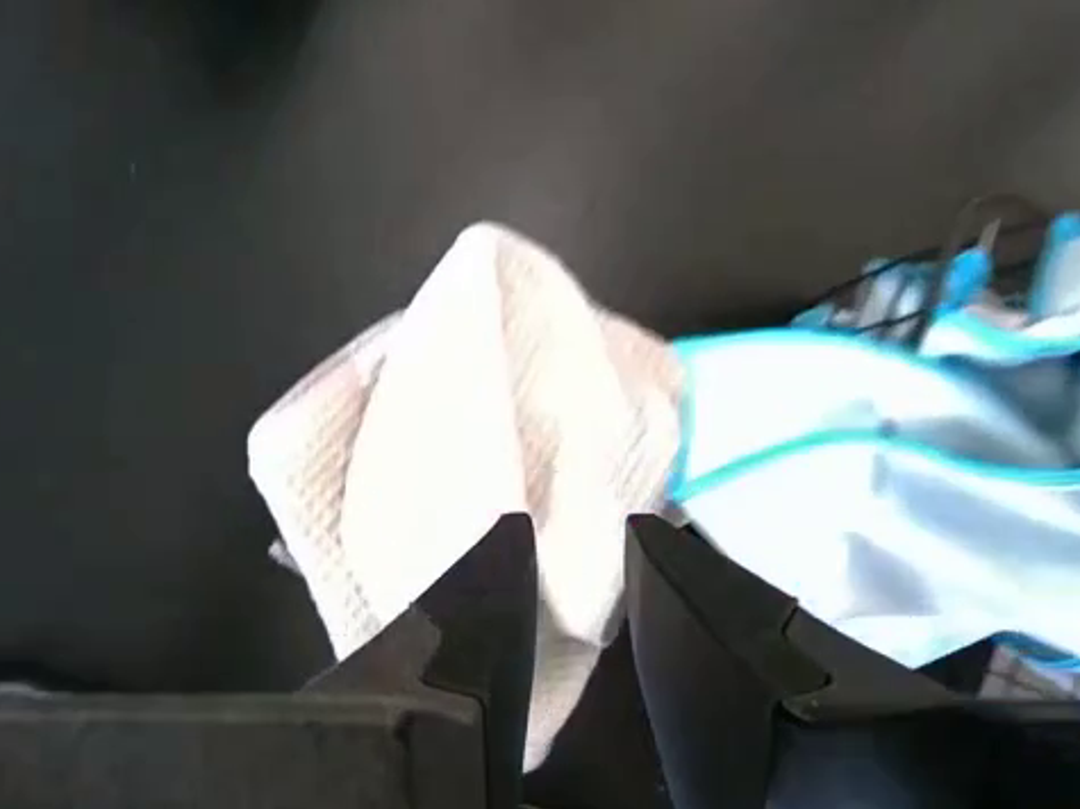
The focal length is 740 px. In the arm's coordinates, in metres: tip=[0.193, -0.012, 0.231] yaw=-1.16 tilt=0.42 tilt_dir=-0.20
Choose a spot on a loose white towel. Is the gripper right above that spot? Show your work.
Loose white towel: at (467, 432)
Where the gripper would land: (420, 459)
Error right in the image ≈ 0.019 m
Error up in the image ≈ 0.010 m
Image right, in the arm's axes = (cos(yaw), sin(yaw)) = (cos(-1.16), sin(-1.16)) = (0.399, -0.917)
Image up, in the arm's axes = (-sin(yaw), cos(yaw)) = (0.917, 0.399)
Move = error right × image right + error up × image up = 0.019 × (0.399, -0.917) + 0.010 × (0.917, 0.399) = (0.017, -0.013) m
Goal = tip + move = (0.193, -0.012) + (0.017, -0.013) = (0.210, -0.025) m
Distance to move = √(0.017² + (-0.013)²) = 0.021 m
Lined up (within 0.02 m)? 0.021 ≥ 0.02, so no
